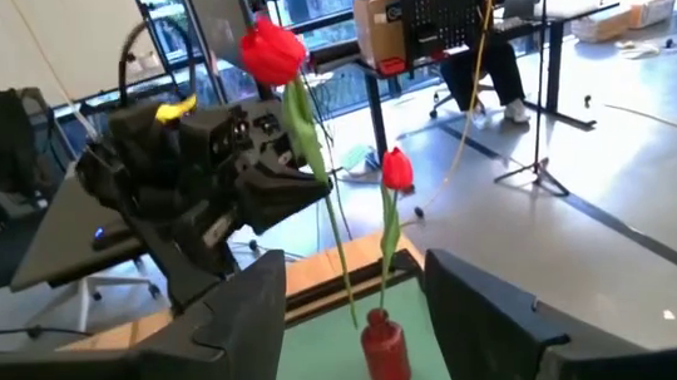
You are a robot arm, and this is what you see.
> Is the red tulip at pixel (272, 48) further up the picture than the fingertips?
Yes.
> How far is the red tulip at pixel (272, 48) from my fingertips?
Looks like 21.5 cm.
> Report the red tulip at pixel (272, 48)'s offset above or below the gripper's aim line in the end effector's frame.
The up/down move of the end effector in its own frame that lines it up with the red tulip at pixel (272, 48) is 5.3 cm up.
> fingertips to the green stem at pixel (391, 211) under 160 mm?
no
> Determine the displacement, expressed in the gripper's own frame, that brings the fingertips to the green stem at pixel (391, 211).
Move 6.3 cm to the right, 12.4 cm down and 33.6 cm forward.
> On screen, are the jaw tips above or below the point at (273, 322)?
In the image, the jaw tips are above the point at (273, 322).
